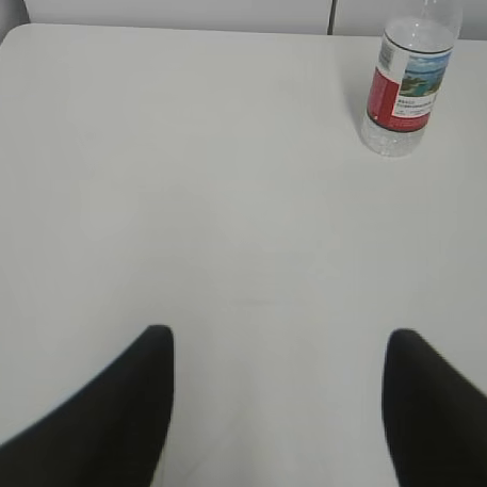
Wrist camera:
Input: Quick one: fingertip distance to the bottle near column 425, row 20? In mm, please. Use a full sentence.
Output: Right now, the bottle near column 425, row 20 is 391 millimetres from the gripper tips.
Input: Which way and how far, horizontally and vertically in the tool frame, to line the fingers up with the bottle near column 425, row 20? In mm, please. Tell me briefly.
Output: Move 120 millimetres to the right and 65 millimetres up.
